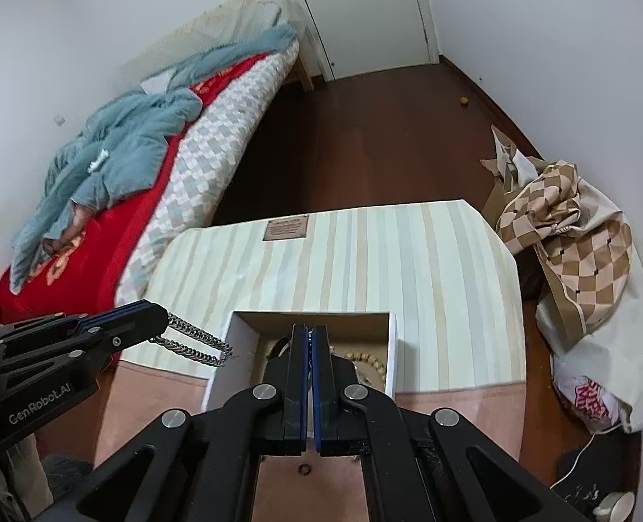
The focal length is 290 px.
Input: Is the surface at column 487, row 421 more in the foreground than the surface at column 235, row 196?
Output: yes
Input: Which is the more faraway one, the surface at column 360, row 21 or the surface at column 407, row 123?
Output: the surface at column 360, row 21
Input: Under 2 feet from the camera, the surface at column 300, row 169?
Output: no
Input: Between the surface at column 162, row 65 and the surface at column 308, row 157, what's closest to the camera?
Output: the surface at column 308, row 157
